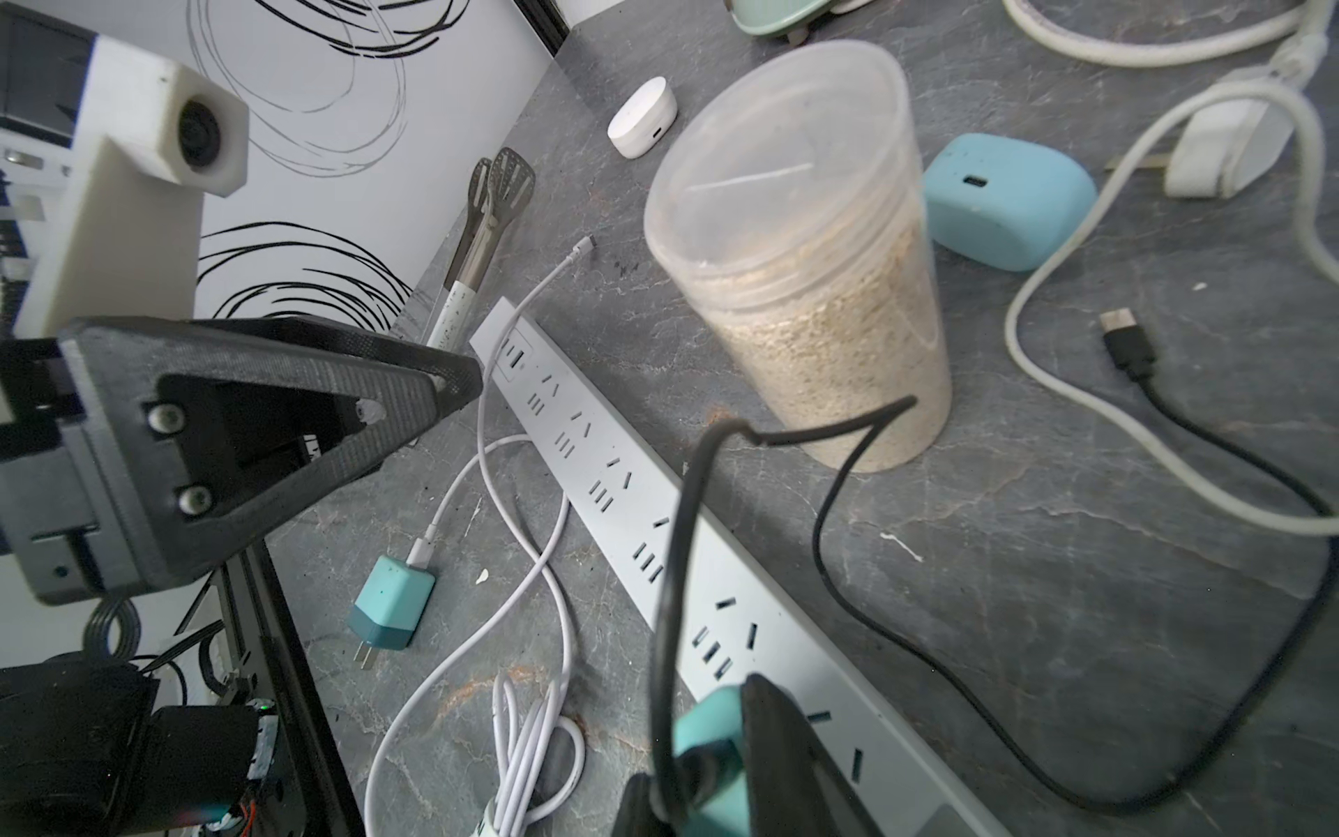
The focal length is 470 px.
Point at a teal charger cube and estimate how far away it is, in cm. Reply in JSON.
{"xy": [392, 600], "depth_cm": 26.3}
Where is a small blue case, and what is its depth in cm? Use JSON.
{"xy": [1011, 196], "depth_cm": 15.2}
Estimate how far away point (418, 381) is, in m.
0.134
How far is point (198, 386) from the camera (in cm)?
11.8
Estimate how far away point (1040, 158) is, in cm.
15.3
